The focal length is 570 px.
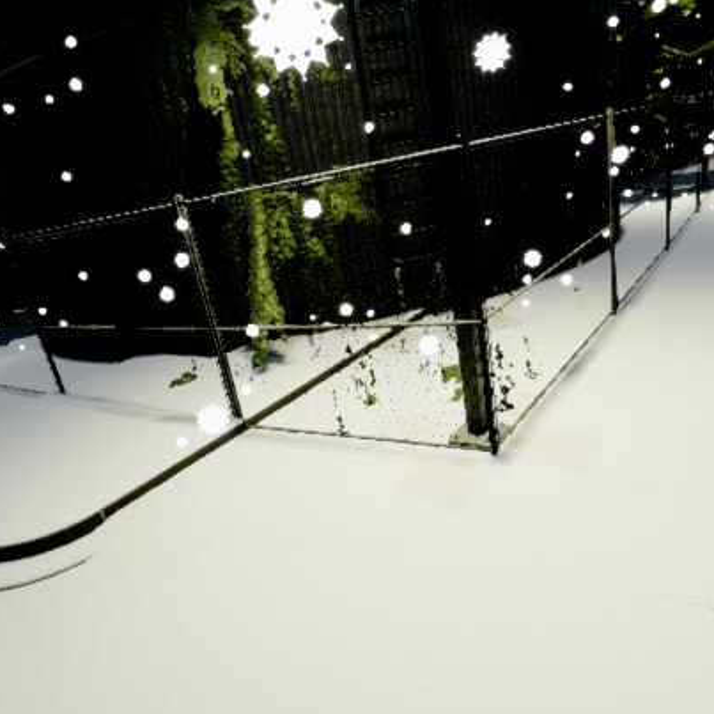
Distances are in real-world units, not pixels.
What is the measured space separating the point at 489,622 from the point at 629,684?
926 mm

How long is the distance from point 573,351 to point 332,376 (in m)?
3.65

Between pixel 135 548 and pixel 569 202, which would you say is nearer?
pixel 135 548

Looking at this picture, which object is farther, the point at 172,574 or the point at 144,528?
the point at 144,528

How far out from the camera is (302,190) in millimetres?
10555

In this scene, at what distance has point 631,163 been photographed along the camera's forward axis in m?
22.2

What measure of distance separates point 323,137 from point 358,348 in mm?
3864

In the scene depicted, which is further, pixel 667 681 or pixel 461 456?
pixel 461 456

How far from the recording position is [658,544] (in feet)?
14.7

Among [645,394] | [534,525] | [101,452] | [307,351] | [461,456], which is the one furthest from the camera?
[307,351]

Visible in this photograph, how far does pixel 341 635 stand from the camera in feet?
13.5

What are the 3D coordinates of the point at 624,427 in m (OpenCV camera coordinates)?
(2.79, 0.76, 6.04)

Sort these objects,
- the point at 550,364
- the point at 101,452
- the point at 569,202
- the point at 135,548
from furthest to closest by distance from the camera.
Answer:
the point at 569,202, the point at 550,364, the point at 101,452, the point at 135,548

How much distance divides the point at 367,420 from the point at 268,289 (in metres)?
3.53

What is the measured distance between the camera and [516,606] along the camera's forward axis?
410 cm

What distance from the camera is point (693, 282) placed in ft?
34.6

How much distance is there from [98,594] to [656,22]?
26269 millimetres

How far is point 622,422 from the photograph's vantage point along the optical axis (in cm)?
615

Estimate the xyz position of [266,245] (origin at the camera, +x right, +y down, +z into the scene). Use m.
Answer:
(-1.62, -1.95, 10.05)

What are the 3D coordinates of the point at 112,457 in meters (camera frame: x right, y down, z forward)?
(-3.22, 1.34, 7.25)

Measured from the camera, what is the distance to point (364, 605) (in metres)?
4.37

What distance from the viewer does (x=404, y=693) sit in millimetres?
3567

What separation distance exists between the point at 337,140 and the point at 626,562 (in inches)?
333
